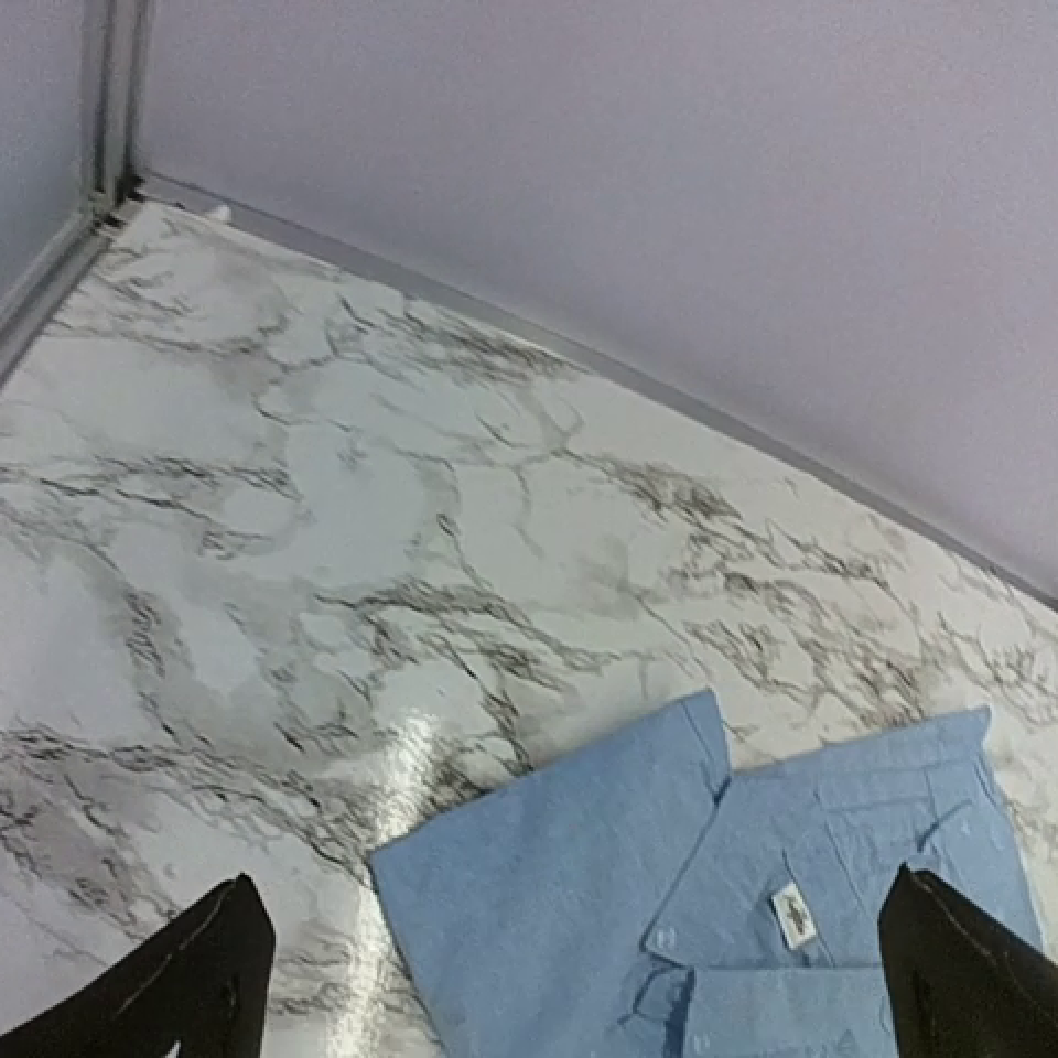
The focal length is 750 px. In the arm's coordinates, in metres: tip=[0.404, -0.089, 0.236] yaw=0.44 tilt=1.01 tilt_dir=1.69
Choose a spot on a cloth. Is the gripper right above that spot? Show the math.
Cloth: at (587, 909)
Going straight down, the gripper lands at: (336, 916)
Error right in the image: about 0.106 m
Error up in the image: about 0.007 m
Image right, in the arm's axes = (cos(yaw), sin(yaw)) = (cos(0.44), sin(0.44)) = (0.905, 0.426)
Image up, in the arm's axes = (-sin(yaw), cos(yaw)) = (-0.426, 0.905)
Move = error right * image right + error up * image up = 0.106 * (0.905, 0.426) + 0.007 * (-0.426, 0.905) = (0.093, 0.051) m
Goal = tip + move = (0.404, -0.089) + (0.093, 0.051) = (0.497, -0.038) m
Distance to move = sqrt(0.093^2 + 0.051^2) = 0.106 m
Lined up (within 0.02 m)? 0.106 >= 0.02, so no
